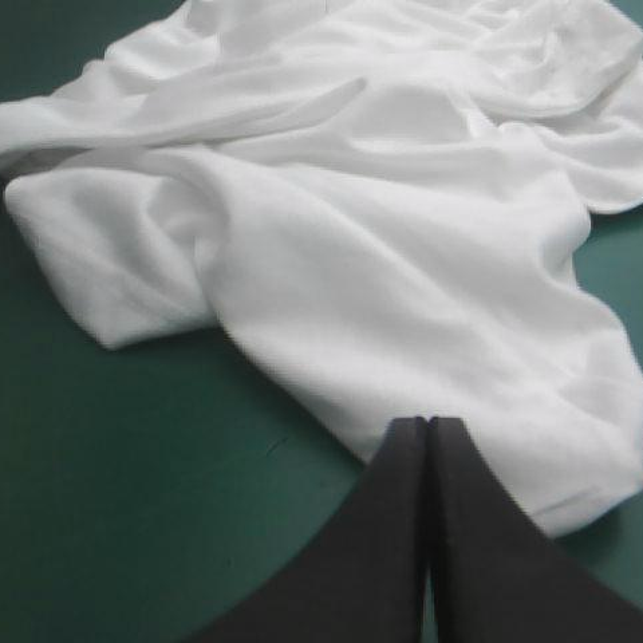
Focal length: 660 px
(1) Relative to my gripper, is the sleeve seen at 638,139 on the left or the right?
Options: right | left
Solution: right
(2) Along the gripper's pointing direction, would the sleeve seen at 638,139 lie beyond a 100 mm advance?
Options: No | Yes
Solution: Yes
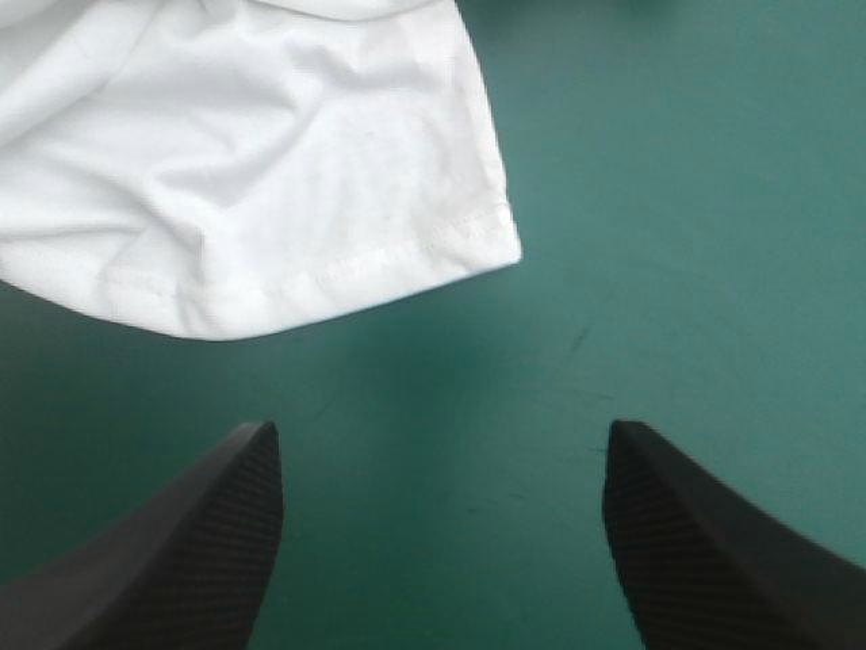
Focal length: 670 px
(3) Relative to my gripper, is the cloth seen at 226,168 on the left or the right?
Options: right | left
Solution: left
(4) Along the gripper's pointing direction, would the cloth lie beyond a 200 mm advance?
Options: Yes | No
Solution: No
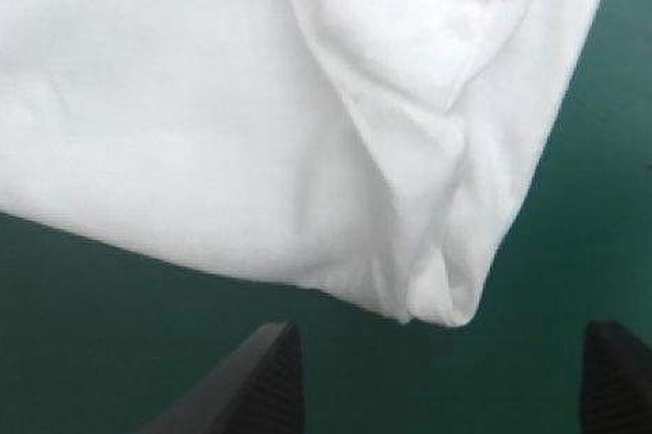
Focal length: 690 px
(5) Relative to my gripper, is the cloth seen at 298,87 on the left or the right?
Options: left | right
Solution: left
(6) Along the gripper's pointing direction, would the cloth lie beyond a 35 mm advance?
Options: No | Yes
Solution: Yes
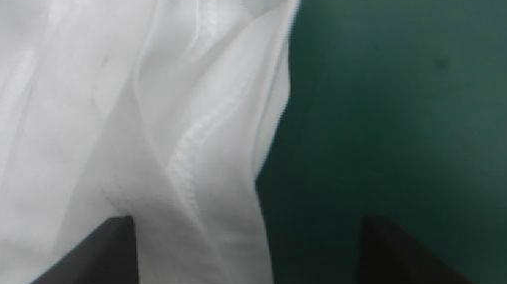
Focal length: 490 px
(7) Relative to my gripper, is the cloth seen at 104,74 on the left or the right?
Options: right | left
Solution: left
